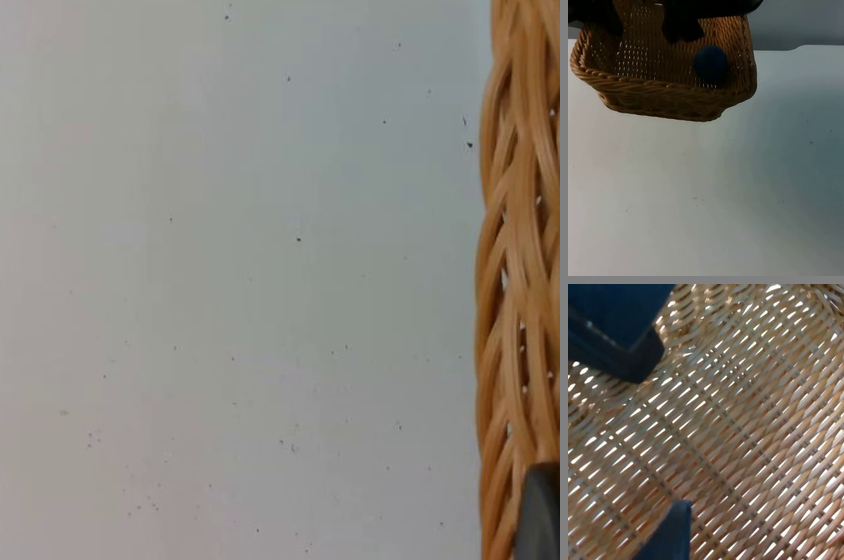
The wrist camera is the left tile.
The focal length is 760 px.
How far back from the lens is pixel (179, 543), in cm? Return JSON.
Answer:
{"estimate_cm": 27.9}
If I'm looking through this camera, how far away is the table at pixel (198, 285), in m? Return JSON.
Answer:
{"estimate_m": 0.293}
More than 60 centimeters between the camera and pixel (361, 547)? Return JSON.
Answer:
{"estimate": false}
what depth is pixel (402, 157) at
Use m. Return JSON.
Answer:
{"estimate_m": 0.331}
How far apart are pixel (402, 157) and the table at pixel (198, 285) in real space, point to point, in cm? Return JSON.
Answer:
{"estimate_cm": 10.7}
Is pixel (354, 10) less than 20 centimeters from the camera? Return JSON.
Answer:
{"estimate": false}
